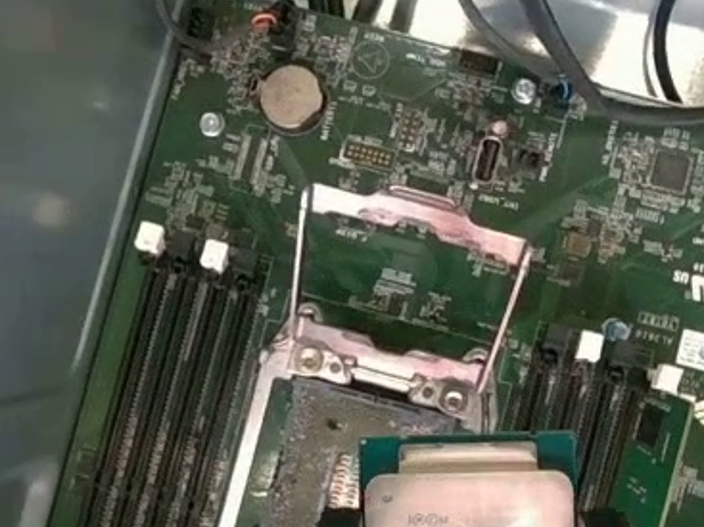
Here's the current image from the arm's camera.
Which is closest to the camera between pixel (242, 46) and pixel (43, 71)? Pixel (43, 71)
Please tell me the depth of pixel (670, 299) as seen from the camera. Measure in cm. 23.2 centimeters
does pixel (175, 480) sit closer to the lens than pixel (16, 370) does No
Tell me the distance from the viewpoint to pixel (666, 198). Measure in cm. 23.3 centimeters
